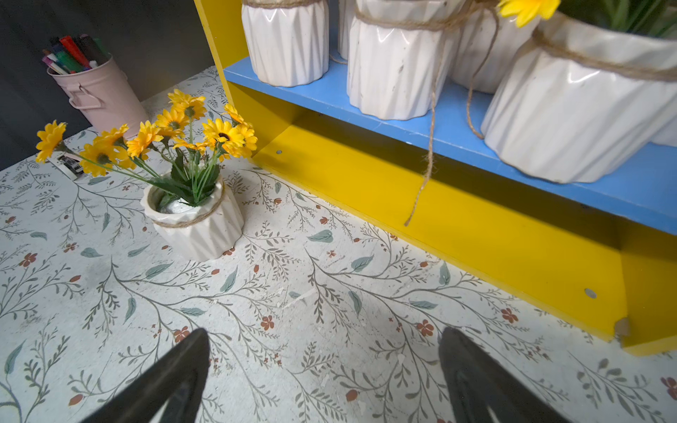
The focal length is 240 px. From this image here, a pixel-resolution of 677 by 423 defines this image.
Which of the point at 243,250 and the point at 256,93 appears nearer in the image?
the point at 243,250

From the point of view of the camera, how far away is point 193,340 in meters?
0.083

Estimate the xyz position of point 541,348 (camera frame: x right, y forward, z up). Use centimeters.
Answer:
(21.0, 23.3, -12.9)

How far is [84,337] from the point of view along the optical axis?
24.6cm

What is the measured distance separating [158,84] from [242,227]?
52.4 centimetres

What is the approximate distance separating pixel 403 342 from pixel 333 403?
84mm

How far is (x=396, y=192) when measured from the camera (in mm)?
348

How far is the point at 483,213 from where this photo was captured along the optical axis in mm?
322

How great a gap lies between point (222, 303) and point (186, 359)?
0.683 feet

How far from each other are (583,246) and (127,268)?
0.560m

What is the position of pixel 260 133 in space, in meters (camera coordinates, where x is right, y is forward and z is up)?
(-0.112, 0.397, 0.115)

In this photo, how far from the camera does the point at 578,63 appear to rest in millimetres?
129

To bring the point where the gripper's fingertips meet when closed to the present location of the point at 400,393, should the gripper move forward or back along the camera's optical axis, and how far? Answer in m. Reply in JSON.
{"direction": "forward", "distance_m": 0.118}

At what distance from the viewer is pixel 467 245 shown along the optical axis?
292 millimetres

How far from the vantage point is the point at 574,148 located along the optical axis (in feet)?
0.486

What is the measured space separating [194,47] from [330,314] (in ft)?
2.424

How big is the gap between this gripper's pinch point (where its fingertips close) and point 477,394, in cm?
5.3

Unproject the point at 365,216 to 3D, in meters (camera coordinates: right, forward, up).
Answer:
(0.051, 0.325, -0.012)

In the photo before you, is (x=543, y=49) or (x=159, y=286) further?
(x=159, y=286)

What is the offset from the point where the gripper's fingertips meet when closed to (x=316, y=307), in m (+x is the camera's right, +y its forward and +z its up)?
(-0.013, 0.166, -0.052)

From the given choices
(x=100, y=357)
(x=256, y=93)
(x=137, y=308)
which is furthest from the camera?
(x=256, y=93)

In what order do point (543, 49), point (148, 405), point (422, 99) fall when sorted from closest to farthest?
point (148, 405), point (543, 49), point (422, 99)

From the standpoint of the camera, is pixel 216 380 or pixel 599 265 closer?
pixel 216 380

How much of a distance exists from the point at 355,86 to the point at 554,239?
0.302 m

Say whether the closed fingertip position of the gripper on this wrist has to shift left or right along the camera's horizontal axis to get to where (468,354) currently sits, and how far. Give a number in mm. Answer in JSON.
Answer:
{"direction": "right", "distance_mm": 48}

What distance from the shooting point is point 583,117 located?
5.39 inches

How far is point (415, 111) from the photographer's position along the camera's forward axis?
214mm
